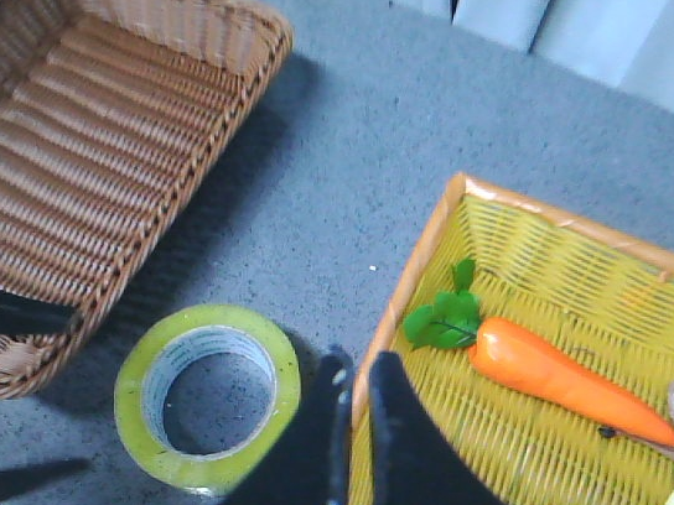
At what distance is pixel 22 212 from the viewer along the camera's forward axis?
45.8cm

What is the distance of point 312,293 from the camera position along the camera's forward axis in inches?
17.79

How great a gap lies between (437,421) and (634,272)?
164 mm

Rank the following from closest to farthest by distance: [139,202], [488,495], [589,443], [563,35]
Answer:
[488,495] < [589,443] < [139,202] < [563,35]

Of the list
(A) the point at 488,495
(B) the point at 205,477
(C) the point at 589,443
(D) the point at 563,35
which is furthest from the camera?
(D) the point at 563,35

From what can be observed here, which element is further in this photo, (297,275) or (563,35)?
(563,35)

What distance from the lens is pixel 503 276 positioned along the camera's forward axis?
445mm

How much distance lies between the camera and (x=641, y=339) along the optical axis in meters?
0.43

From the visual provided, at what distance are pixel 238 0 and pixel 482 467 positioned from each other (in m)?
0.39

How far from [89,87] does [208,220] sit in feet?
0.54

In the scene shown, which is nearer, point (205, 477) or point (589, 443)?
point (205, 477)

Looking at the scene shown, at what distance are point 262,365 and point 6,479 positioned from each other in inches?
7.14

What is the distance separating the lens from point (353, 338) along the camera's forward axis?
436mm

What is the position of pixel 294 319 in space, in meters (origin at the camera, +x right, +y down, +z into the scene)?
(-0.031, 0.049, 0.443)

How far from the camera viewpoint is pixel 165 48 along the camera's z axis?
0.54 meters

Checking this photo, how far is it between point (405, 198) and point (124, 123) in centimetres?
23.8

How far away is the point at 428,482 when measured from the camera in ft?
0.24

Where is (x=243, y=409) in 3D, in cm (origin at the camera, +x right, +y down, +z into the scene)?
(-6.3, 10.5, 41.6)

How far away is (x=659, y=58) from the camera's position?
498 mm

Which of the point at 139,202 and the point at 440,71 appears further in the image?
the point at 440,71

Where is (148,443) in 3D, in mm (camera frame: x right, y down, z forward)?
(-108, 109, 356)

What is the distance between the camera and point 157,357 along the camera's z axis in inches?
15.04

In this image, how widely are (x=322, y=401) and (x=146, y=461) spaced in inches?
11.58
